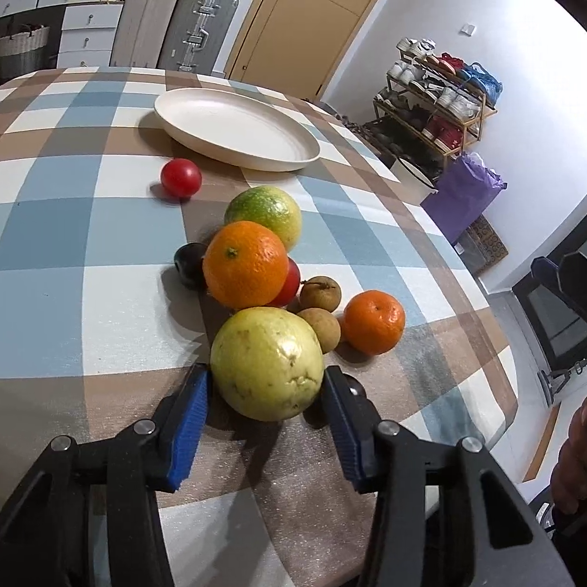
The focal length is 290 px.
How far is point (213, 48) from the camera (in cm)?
124.0
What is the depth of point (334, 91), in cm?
212.7
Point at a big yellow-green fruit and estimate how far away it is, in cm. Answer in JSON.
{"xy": [267, 362], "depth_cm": 10.4}
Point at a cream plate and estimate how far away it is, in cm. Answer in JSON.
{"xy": [237, 128], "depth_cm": 31.0}
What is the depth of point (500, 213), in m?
1.126
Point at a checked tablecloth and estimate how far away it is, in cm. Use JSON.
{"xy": [38, 293], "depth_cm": 12.1}
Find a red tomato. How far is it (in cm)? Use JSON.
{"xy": [181, 178], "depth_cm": 18.6}
